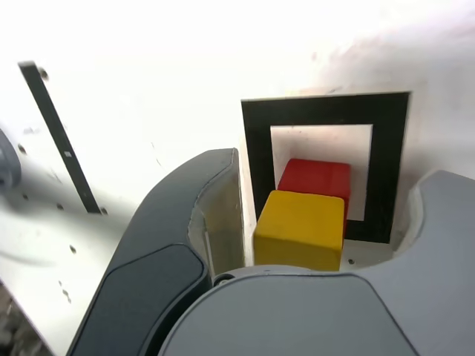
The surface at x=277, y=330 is 148 mm above the tabletop.
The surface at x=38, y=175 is 0 mm above the tabletop.
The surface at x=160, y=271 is 140 mm above the tabletop.
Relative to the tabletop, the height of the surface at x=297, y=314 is 144 mm.
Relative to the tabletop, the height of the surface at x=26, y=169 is 0 mm.
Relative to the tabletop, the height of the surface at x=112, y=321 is 154 mm.
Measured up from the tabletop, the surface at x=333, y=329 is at 146 mm.
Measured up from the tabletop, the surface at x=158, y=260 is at 138 mm.
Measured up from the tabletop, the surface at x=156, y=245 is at 133 mm.
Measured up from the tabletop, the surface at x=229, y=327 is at 150 mm.
